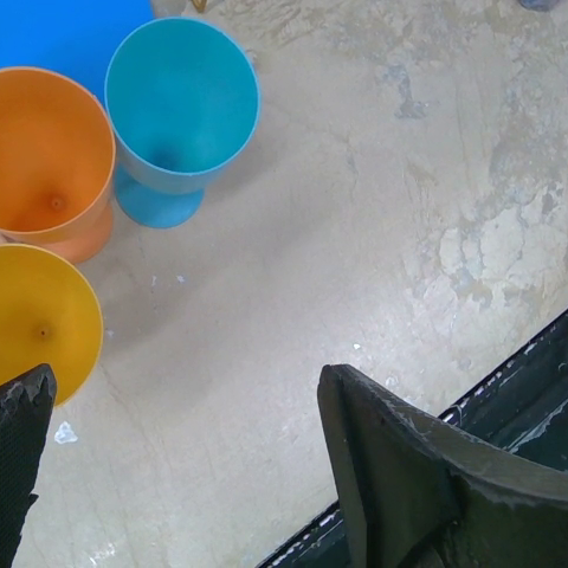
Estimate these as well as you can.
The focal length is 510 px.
Measured left/right from the fingertips, the blue board at (x=60, y=36) sits 12.4 centimetres to the left.
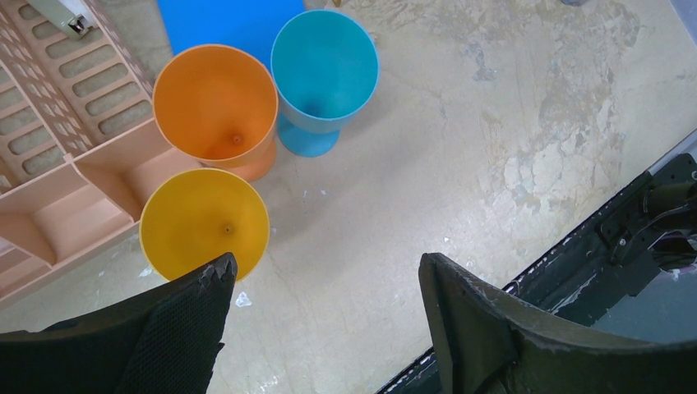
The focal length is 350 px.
Measured left/right from the fingertips, the blue board at (x=240, y=24) sits 12.3 centimetres to the left.
